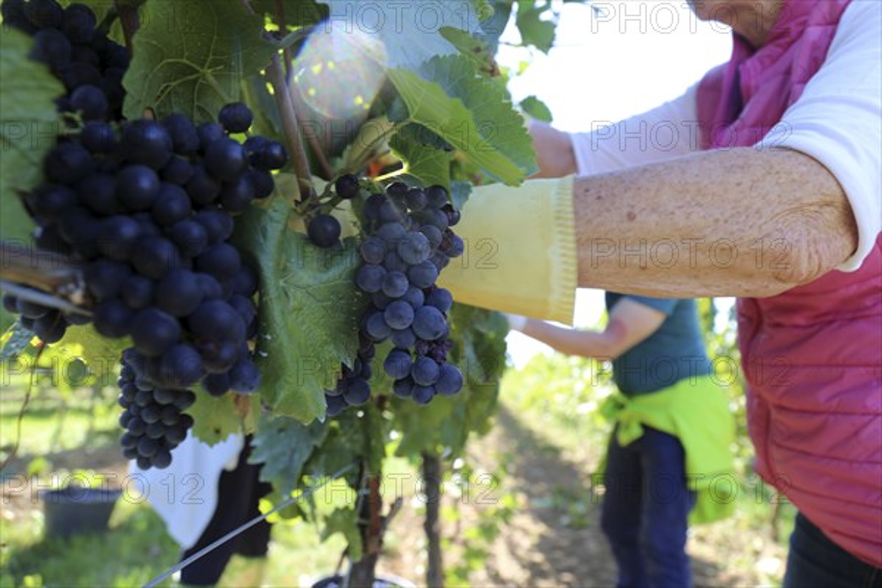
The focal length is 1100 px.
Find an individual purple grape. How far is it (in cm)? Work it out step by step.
Pixel: (216, 322)
Endpoints: (188, 318), (244, 328)
Size in pixels = √((244 − 188)² + (328 − 318)²) = 57 px
Actual size ≈ 2.6 cm
Depth = focal length × actual size ÷ size in pixels = 1100 × 2.6 ÷ 57 = 50.2 cm
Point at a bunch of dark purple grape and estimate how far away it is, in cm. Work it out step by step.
Pixel: (160, 256)
Endpoints: (152, 121), (166, 465)
Size in pixels = √((166 − 152)² + (465 − 121)²) = 344 px
Actual size ≈ 16.0 cm
Depth = focal length × actual size ÷ size in pixels = 1100 × 16.0 ÷ 344 = 51.2 cm
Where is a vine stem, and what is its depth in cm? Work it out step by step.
Pixel: (290, 127)
Endpoints: (272, 56), (307, 197)
Size in pixels = √((307 − 272)² + (197 − 56)²) = 145 px
Actual size ≈ 8.7 cm
Depth = focal length × actual size ÷ size in pixels = 1100 × 8.7 ÷ 145 = 66.0 cm
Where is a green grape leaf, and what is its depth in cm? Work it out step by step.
Pixel: (300, 309)
Endpoints: (285, 200), (315, 418)
Size in pixels = √((315 − 285)² + (418 − 200)²) = 220 px
Actual size ≈ 12.0 cm
Depth = focal length × actual size ÷ size in pixels = 1100 × 12.0 ÷ 220 = 60.0 cm
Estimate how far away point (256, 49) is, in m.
0.614
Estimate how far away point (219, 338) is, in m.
0.508
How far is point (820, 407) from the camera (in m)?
0.949
